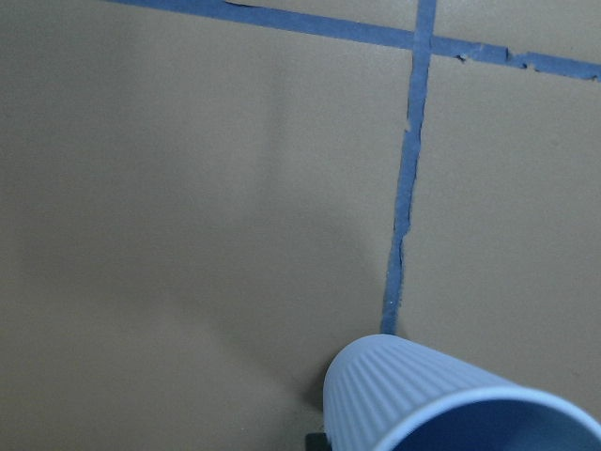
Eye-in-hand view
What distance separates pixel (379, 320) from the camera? 0.226 m
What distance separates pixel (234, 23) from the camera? 0.220 m
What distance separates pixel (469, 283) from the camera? 0.231 m
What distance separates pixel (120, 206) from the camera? 0.214 m
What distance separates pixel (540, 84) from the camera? 0.236 m
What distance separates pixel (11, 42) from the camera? 0.210 m
